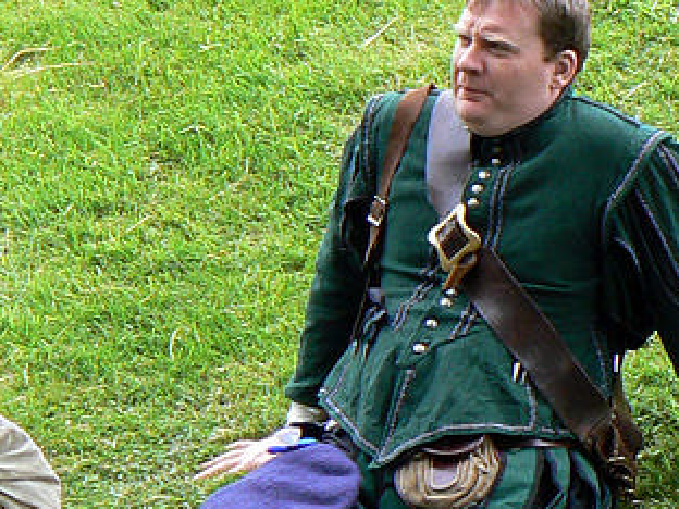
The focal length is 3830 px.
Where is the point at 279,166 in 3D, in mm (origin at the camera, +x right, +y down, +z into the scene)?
(-208, -306, 13311)

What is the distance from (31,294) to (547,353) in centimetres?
366

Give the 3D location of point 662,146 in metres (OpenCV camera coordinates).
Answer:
(0.79, -0.26, 9.35)

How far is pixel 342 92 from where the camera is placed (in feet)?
45.5

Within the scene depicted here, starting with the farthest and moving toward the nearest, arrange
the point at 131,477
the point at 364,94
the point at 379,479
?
the point at 364,94 > the point at 131,477 > the point at 379,479

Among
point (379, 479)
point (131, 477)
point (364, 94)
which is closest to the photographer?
point (379, 479)

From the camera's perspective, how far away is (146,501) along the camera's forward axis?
10.8 meters

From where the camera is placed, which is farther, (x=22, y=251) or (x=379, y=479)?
(x=22, y=251)

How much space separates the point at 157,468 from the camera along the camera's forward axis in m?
11.1

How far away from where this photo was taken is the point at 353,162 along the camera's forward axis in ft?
32.5

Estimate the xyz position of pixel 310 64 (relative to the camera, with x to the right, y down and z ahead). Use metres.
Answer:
(-0.11, -0.71, 14.18)

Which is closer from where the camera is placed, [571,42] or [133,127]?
[571,42]

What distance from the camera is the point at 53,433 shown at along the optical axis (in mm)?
11426

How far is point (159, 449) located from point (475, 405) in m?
2.40

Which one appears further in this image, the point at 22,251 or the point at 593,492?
the point at 22,251

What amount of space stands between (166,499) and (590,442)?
194cm

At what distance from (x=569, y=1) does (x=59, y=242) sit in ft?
13.5

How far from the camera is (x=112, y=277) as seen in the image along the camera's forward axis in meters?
12.6

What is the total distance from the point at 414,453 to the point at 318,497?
0.83 feet

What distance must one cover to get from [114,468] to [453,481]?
253 cm

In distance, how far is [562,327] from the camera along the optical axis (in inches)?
367

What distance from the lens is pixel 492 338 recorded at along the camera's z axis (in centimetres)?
921

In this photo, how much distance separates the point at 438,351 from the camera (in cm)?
922
